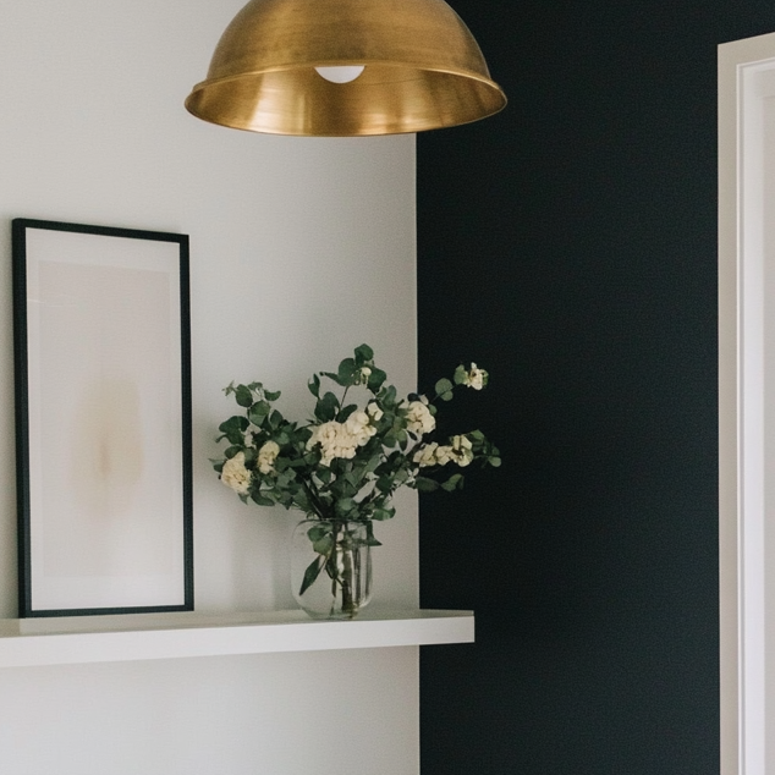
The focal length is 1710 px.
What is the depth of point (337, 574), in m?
3.369
